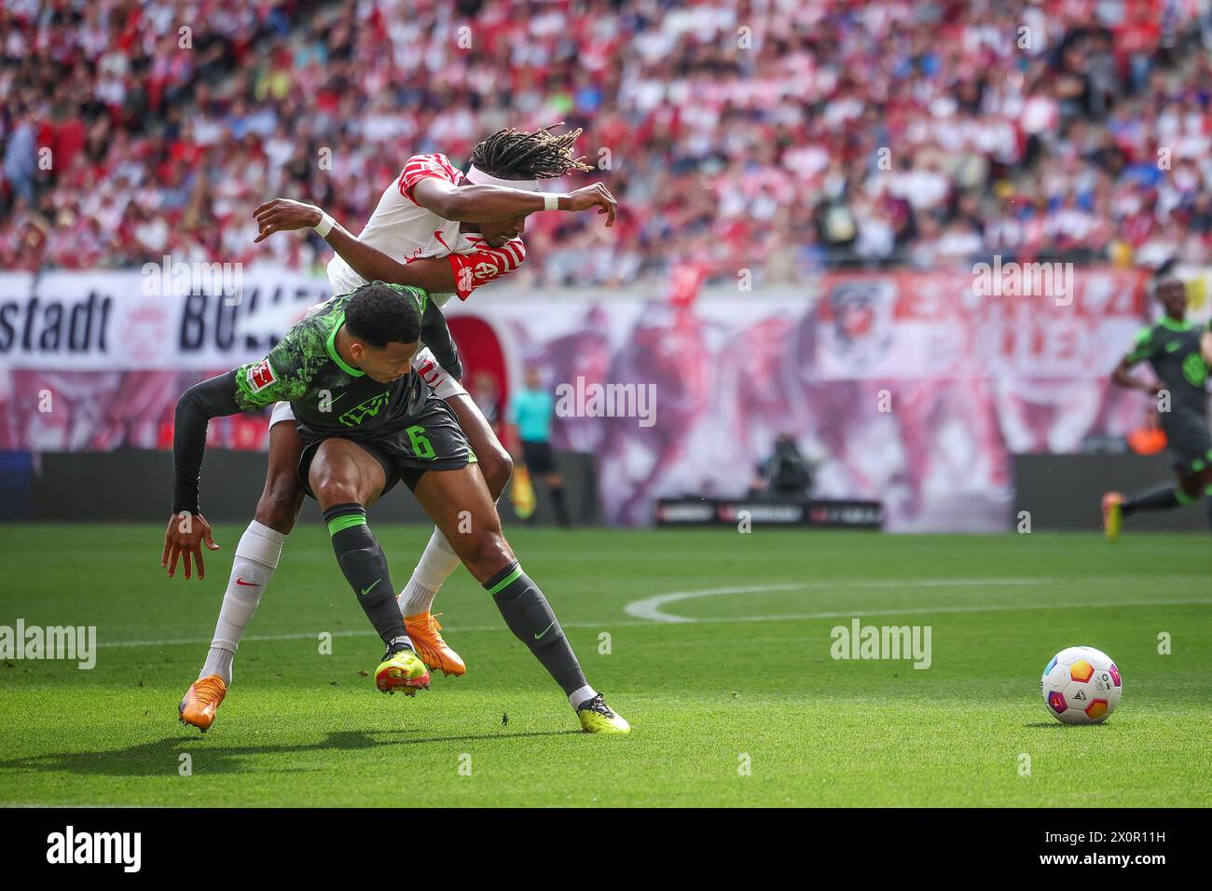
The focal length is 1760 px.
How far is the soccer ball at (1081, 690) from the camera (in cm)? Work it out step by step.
Opposite edges: (1041, 685), (1122, 685)
Actual size ≈ 31.1 cm
Size in the image = 1122 - 1041 = 81 px
Distance from the camera = focal length · actual size / size in the image = 1760 · 31.1 / 81 = 675.8 cm
